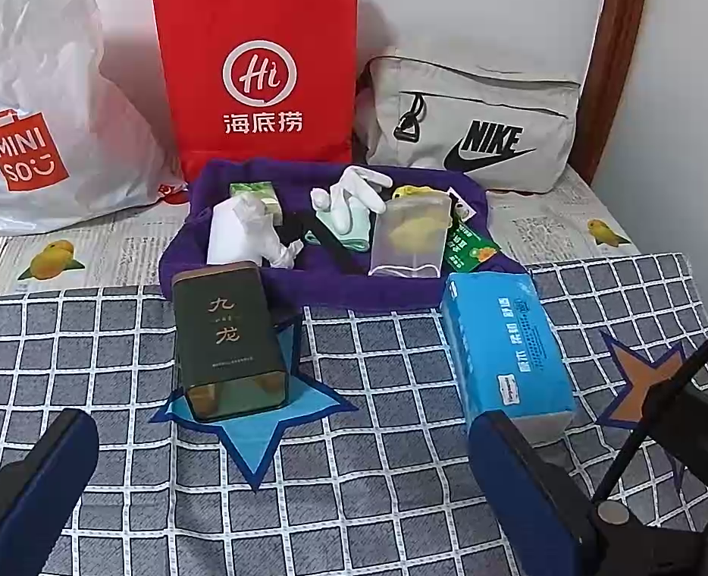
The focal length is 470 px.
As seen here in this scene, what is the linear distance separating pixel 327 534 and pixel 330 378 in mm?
141

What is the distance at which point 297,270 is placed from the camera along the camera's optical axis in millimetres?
444

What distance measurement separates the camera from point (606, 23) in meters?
0.643

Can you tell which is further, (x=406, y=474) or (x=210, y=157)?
(x=210, y=157)

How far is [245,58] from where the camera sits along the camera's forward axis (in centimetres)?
47.5

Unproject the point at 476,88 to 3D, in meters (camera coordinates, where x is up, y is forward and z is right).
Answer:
(0.264, 0.573, 0.172)

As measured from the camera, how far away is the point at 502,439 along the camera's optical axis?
0.326 ft

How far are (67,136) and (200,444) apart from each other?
339mm

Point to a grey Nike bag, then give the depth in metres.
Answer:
[473,128], 0.579 metres

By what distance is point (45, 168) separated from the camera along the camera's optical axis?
1.361ft

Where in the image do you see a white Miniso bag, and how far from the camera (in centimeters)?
(26, 113), 36.2 centimeters

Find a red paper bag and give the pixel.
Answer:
(257, 67)

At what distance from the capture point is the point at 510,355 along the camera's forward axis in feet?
1.224

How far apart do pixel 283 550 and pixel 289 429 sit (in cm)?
10.4

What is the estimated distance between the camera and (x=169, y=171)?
58.3 centimetres

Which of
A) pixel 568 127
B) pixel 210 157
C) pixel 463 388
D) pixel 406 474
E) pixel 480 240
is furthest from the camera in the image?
pixel 568 127

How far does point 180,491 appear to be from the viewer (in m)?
0.316

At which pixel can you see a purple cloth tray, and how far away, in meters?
(185, 257), 0.432 meters

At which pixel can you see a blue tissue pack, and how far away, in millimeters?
[507,356], 373 millimeters

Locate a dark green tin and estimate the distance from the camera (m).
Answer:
[227, 337], 0.353 m

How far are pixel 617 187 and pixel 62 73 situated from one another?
0.910 metres

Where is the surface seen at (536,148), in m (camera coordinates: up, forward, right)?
(0.195, 0.612, 0.266)

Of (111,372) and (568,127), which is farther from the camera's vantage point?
(568,127)
